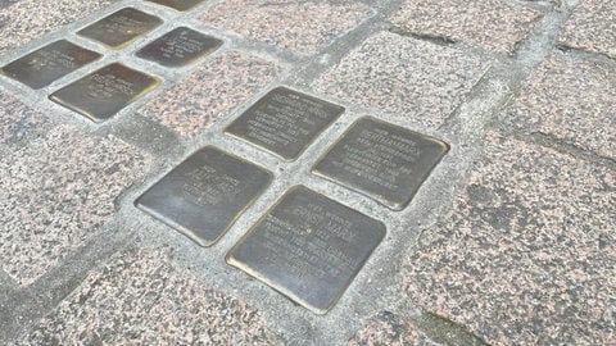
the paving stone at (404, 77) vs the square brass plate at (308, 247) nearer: The square brass plate
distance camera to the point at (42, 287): 72.7 cm
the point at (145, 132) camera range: 86.5 cm
